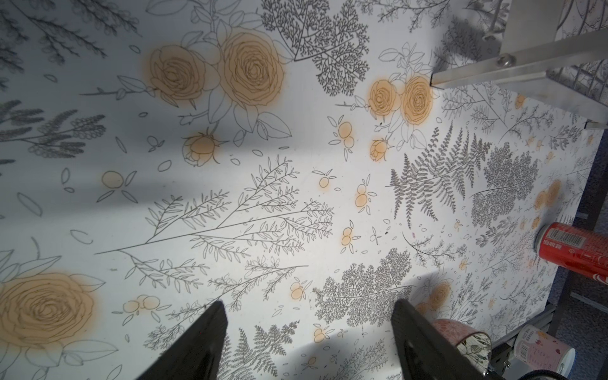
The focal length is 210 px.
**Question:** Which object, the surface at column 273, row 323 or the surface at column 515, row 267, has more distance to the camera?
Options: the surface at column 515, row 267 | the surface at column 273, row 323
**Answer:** the surface at column 515, row 267

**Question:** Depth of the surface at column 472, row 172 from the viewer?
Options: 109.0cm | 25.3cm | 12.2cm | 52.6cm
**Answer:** 25.3cm

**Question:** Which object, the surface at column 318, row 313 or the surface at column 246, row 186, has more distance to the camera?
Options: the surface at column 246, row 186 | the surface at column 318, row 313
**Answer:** the surface at column 318, row 313

